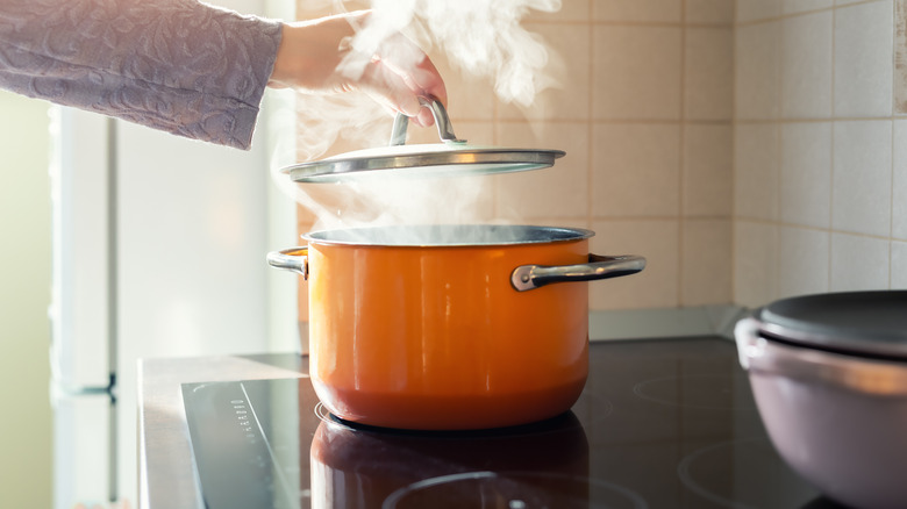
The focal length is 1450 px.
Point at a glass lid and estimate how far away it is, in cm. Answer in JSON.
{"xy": [422, 156], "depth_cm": 113.4}
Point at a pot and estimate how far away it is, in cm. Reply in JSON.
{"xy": [450, 323], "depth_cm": 113.4}
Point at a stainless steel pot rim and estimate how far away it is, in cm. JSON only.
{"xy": [447, 236], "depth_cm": 136.0}
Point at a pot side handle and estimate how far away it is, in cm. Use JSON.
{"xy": [576, 271], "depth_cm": 112.9}
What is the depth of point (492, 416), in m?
1.152
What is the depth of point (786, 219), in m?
1.648
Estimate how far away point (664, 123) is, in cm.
174.0
